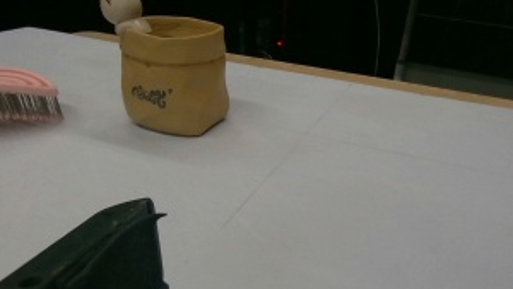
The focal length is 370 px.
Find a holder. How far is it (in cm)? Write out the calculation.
Location: (175, 74)
Opposite edges: (122, 68), (225, 61)
Apparent span = sqrt((225 - 122)^2 + (68 - 61)^2) = 103 px
Physical span: about 7.7 cm
Depth = focal length * physical span / apparent span = 370 * 7.7 / 103 = 27.7 cm
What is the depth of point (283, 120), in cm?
33.4
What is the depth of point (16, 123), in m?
0.30
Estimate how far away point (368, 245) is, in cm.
20.6
